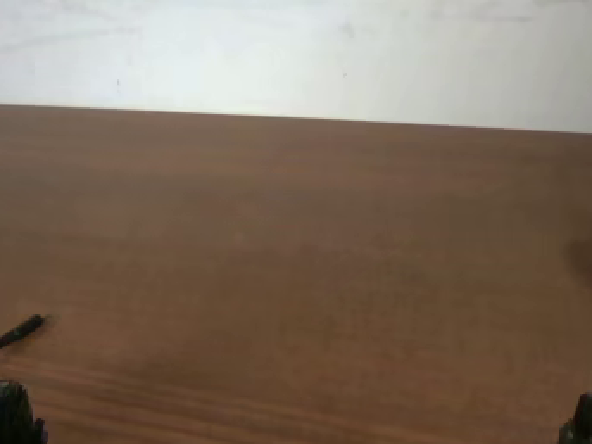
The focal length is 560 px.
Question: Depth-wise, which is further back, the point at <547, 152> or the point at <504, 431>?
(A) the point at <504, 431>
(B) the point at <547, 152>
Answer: (B)

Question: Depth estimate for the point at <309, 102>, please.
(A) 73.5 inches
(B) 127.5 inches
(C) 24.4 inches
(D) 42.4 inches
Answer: (C)

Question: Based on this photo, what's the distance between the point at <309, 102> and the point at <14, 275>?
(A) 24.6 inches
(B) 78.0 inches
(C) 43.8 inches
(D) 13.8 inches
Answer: (D)

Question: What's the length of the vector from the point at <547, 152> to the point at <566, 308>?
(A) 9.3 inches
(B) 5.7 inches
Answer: (A)

